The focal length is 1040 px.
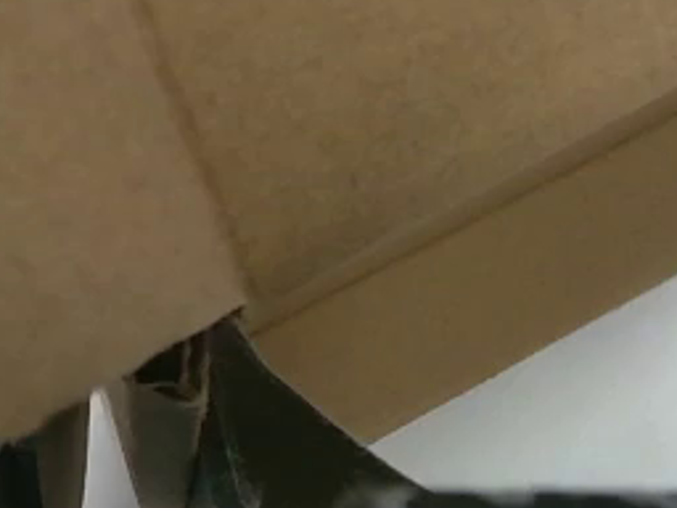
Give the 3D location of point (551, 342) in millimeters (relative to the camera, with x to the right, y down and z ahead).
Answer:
(40, 17, 212)

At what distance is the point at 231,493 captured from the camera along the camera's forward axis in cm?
7.6

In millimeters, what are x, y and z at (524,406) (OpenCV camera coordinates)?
(35, 29, 211)

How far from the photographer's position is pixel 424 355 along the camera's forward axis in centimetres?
20.4

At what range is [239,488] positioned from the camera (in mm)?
77

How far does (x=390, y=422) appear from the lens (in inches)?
7.95

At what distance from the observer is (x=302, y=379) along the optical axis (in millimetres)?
196

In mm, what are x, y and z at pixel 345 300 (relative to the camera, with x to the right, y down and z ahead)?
(1, 9, 199)

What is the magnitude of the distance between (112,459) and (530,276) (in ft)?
0.29

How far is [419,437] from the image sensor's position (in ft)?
0.67

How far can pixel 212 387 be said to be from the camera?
0.10 metres

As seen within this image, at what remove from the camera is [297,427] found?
9.1 cm

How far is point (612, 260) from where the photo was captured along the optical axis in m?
0.21
